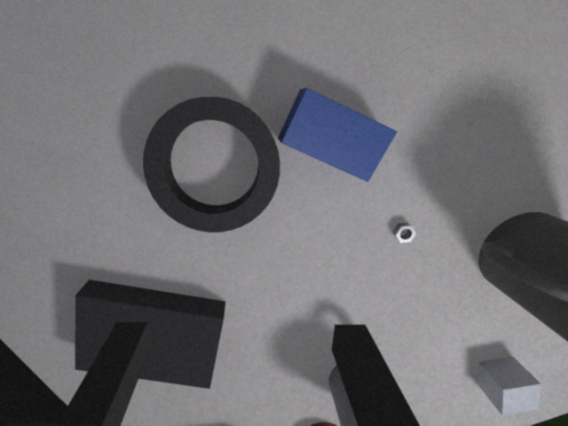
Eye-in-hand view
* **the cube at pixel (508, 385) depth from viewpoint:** 34.9 cm
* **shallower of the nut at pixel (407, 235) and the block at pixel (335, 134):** the block
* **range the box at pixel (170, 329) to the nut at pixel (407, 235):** 24.0 cm
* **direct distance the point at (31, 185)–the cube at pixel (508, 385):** 49.9 cm
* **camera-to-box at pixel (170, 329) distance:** 29.1 cm
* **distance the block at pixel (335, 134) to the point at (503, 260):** 15.6 cm
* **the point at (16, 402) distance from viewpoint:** 45.1 cm
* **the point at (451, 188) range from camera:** 30.4 cm
